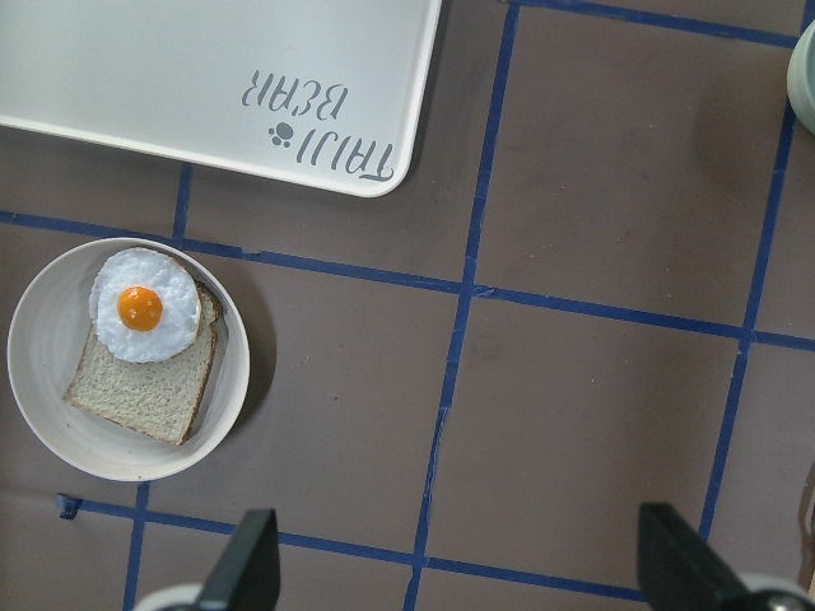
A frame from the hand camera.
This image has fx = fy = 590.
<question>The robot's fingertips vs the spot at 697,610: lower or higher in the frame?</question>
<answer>higher</answer>
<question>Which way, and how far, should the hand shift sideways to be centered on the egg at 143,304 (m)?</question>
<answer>left 0.223</answer>
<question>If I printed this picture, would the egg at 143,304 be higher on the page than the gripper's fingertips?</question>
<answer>yes</answer>
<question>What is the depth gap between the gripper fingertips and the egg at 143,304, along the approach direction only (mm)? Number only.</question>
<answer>307</answer>
